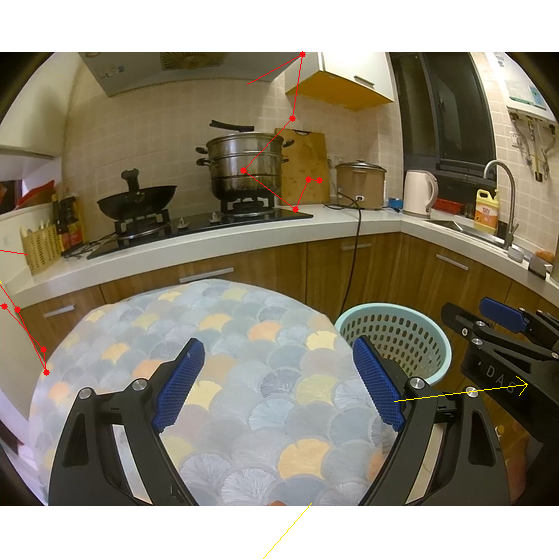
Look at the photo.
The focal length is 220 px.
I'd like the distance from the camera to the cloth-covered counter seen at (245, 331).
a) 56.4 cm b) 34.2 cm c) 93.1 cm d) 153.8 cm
b
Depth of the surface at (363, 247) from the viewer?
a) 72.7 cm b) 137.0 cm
a
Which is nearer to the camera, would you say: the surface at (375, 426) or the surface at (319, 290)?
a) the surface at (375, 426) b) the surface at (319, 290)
a
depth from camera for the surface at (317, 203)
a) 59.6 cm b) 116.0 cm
b
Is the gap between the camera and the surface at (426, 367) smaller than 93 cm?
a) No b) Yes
b
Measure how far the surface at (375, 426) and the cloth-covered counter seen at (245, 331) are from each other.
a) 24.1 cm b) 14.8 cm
a
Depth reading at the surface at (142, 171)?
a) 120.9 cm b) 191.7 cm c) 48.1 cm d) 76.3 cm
d
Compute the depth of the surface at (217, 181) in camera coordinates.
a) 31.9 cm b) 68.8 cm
b
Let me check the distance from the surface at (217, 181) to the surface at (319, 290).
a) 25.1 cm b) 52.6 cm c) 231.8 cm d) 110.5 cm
b
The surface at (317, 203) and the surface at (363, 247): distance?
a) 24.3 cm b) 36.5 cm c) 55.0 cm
c
